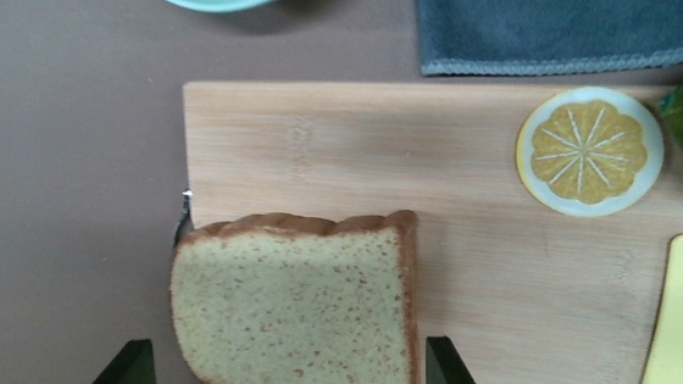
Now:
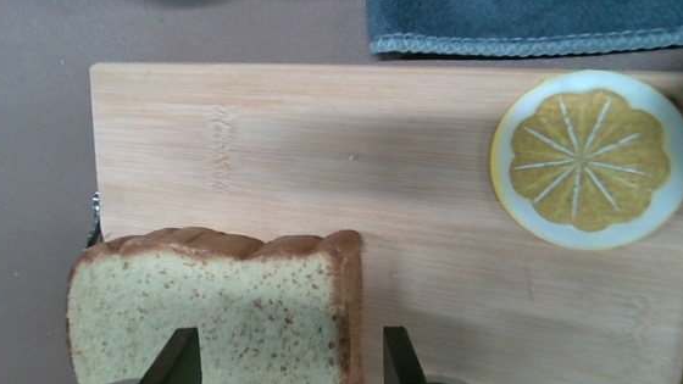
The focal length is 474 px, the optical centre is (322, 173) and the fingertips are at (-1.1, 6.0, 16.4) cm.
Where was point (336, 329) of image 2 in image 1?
[401, 285]
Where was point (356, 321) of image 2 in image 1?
[414, 279]
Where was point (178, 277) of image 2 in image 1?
[270, 252]
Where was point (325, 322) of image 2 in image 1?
[392, 280]
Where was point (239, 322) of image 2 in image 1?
[322, 285]
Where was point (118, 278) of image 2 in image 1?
[217, 256]
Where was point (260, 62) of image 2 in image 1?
[327, 80]
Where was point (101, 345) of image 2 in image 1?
[201, 311]
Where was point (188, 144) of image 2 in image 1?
[271, 146]
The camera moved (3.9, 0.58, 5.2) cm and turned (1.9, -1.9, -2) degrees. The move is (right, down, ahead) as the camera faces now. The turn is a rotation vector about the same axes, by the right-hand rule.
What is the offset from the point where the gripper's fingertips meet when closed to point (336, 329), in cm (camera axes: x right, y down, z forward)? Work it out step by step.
Same point in image 1: (401, 285)
Lens distortion: small
Corrected for the turn = (401, 285) rotated by (-1.9, 1.9, 2) degrees = (414, 305)
Parallax in x = 414 - 336 = 78 px
Pixels from centre = 414 - 322 = 92 px
Depth = (focal length × move right - pixels from centre × move ahead) / parallax = (474 × 3.9 - 92 × 5.2) / 78 = (1848.6 - 478.4) / 78 = 1370.2 / 78 = 17.6 cm
Right of the camera = (x - centre x) × depth / focal length = (336 - 322) × 17.6 / 474 = 0.5 cm
Down from the camera = (y - centre y) × depth / focal length = (329 - 173) × 17.6 / 474 = 5.8 cm
From the fingertips = (right, down, depth) - fingertips = (0.5, 5.8, 17.6) - (-1.1, 6.0, 16.4) = (1.6, -0.2, 1.2) cm
Between the fingers? maybe
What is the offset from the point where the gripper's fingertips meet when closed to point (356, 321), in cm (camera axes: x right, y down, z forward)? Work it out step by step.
Same point in image 1: (414, 279)
Lens distortion: small
Corrected for the turn = (414, 279) rotated by (-1.9, 1.9, 2) degrees = (427, 300)
Parallax in x = 427 - 356 = 71 px
Pixels from centre = 427 - 322 = 105 px
Depth = (focal length × move right - pixels from centre × move ahead) / parallax = (474 × 3.9 - 105 × 5.2) / 71 = (1848.6 - 546) / 71 = 1302.6 / 71 = 18.3 cm
Right of the camera = (x - centre x) × depth / focal length = (356 - 322) × 18.3 / 474 = 1.3 cm
Down from the camera = (y - centre y) × depth / focal length = (321 - 173) × 18.3 / 474 = 5.7 cm
From the fingertips = (right, down, depth) - fingertips = (1.3, 5.7, 18.3) - (-1.1, 6.0, 16.4) = (2.4, -0.3, 1.9) cm
Between the fingers? no
